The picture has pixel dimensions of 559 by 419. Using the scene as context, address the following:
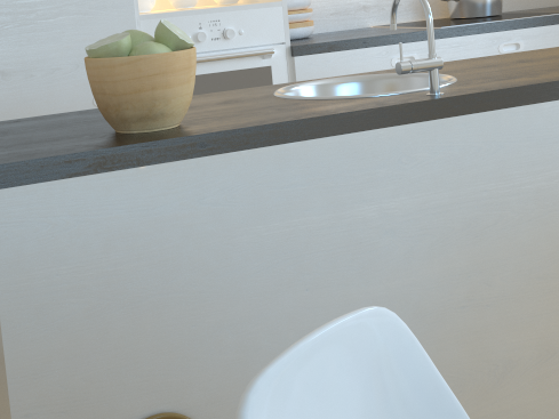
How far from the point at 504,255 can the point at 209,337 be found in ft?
2.08

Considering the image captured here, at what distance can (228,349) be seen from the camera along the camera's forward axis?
5.98 feet

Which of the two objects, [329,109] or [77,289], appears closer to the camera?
[77,289]

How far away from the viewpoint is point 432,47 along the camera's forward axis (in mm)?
1968

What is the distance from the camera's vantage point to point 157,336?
1.76 metres

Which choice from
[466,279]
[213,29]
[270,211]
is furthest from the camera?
[213,29]

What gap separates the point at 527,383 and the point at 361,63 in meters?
2.00

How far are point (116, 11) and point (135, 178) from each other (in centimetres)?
189

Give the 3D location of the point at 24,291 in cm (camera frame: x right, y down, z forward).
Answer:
(-41, 13, 165)

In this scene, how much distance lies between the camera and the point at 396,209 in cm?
192

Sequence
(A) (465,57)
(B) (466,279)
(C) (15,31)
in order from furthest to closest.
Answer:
1. (A) (465,57)
2. (C) (15,31)
3. (B) (466,279)

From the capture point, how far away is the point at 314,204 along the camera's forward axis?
6.07ft

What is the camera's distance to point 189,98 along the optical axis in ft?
5.99

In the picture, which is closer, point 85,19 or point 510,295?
point 510,295

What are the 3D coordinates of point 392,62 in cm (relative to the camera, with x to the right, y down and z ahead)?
(44, -58, 395)

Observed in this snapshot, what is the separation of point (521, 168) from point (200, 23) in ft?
6.04

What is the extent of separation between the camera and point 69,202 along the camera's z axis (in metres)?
1.65

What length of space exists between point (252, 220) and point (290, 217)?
0.08m

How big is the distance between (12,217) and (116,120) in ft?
0.93

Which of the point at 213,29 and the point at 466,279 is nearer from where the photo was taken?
the point at 466,279

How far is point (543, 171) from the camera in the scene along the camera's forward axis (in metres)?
2.06

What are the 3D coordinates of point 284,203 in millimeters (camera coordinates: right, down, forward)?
(8, -11, 1821)

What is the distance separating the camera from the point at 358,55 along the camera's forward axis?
3879mm
